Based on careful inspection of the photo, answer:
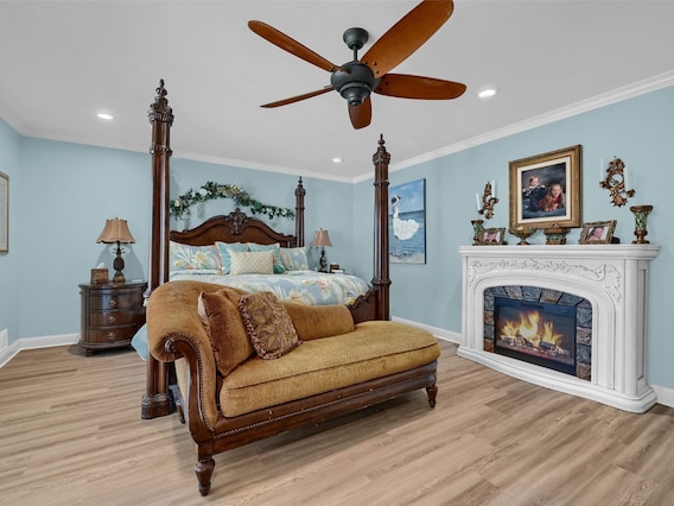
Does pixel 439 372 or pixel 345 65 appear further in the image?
pixel 439 372

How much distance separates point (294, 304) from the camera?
2.49 meters

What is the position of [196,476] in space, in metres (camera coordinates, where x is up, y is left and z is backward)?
(-1.18, 0.74, -1.69)

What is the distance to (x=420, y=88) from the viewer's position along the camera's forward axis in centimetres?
196

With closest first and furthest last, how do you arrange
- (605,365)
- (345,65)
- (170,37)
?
(345,65) → (170,37) → (605,365)

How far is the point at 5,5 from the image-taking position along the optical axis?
1.83m

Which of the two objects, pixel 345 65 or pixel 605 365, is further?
pixel 605 365

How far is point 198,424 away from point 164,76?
2.54 m

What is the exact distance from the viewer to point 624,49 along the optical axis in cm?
224

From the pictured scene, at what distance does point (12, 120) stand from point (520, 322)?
18.9 ft

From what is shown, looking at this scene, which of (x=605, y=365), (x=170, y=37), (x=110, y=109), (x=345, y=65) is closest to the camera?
(x=345, y=65)

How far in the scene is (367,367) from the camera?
214cm

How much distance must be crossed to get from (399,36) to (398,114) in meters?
1.80

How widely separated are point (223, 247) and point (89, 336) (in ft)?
5.71

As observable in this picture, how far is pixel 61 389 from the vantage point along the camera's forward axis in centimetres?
268

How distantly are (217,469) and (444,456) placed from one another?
1292mm

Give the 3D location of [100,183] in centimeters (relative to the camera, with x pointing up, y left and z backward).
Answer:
(88, 301, -404)

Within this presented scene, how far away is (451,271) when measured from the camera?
4299mm

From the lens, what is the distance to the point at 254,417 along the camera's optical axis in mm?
1721

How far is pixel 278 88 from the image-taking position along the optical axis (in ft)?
8.94

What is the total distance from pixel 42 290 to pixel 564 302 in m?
5.65

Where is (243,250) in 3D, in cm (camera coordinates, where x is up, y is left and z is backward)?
(4, 126, -435)

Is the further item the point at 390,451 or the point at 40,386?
the point at 40,386
